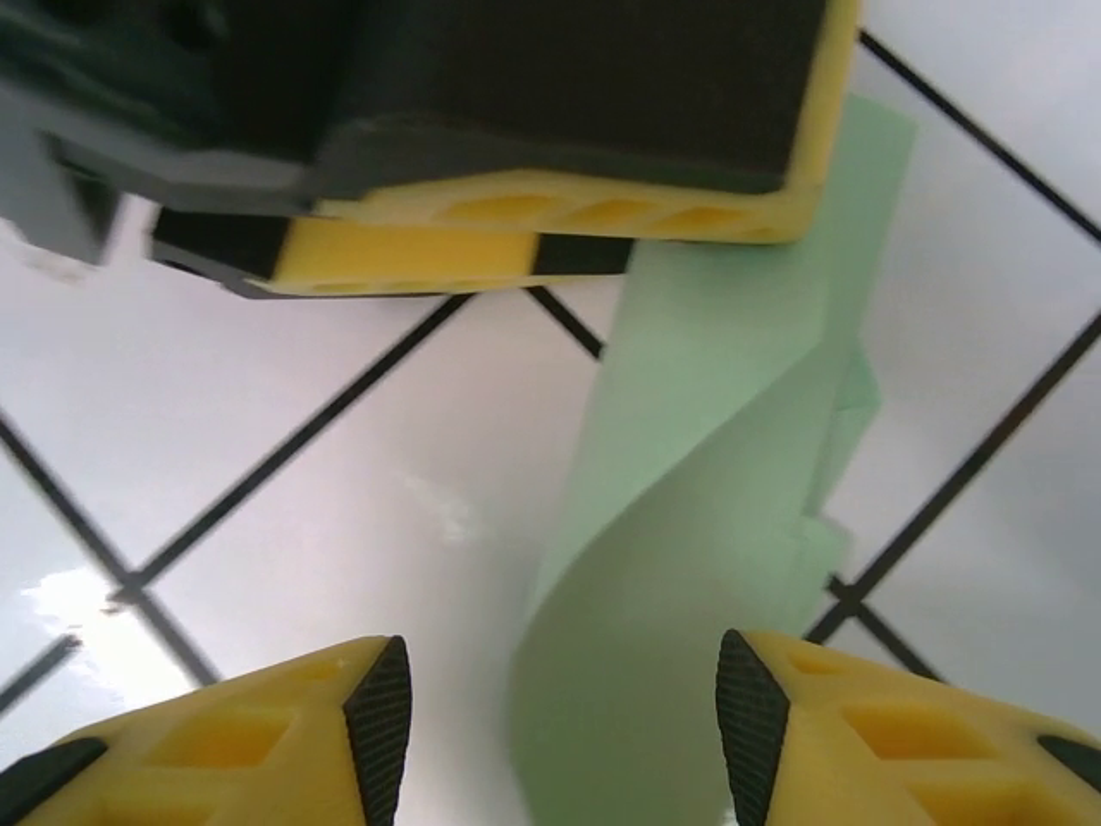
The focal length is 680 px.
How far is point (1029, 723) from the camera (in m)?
0.064
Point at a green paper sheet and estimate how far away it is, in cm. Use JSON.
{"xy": [625, 575], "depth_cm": 13.4}
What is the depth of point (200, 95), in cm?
3.8
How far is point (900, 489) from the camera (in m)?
0.138
